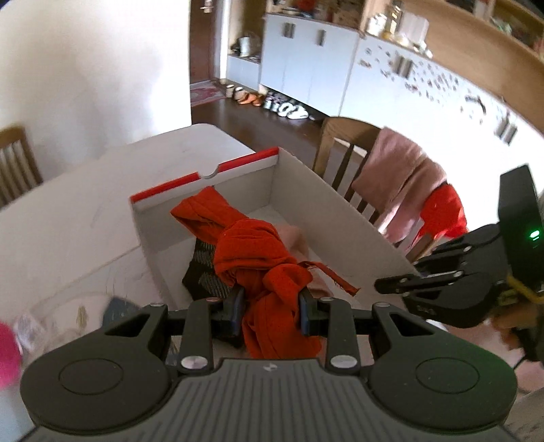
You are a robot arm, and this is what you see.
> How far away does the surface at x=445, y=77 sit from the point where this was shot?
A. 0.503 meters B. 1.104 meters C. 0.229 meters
B.
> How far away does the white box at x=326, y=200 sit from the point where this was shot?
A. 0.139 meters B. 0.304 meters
B.
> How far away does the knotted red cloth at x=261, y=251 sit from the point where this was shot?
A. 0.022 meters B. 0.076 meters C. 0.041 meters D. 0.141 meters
D.
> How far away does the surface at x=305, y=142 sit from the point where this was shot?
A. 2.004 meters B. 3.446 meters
A.
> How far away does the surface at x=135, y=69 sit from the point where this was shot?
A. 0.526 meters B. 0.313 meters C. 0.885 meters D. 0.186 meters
C.
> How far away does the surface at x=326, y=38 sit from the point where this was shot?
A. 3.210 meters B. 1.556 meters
B.
